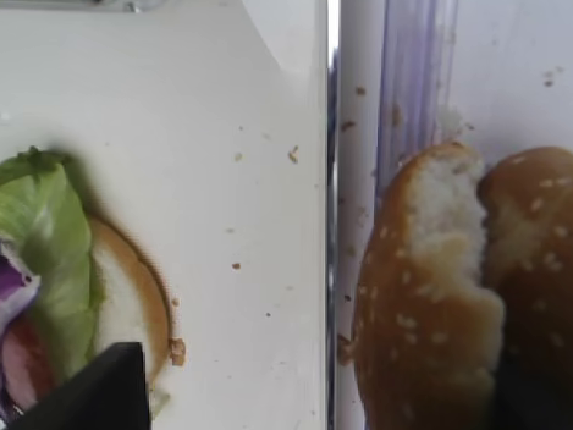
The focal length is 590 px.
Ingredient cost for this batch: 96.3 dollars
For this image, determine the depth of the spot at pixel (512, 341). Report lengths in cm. 10.5 cm
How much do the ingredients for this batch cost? The ingredients for this batch cost 96.3 dollars.
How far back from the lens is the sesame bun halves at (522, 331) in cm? 10.4 cm
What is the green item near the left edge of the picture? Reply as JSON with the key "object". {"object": "lettuce"}
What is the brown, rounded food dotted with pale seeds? A sesame bun
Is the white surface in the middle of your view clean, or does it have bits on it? It has crumbs scattered on it.
